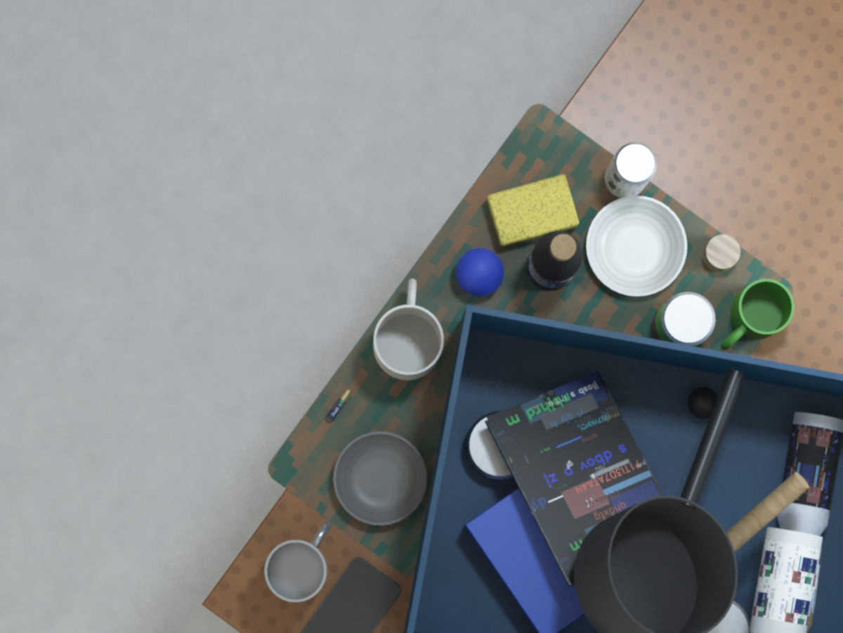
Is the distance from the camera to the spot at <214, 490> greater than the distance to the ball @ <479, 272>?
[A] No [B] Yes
[B] Yes
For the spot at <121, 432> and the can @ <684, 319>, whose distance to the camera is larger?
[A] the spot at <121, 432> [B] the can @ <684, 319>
[A] the spot at <121, 432>
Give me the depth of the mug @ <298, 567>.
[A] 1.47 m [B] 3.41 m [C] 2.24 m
[B] 3.41 m
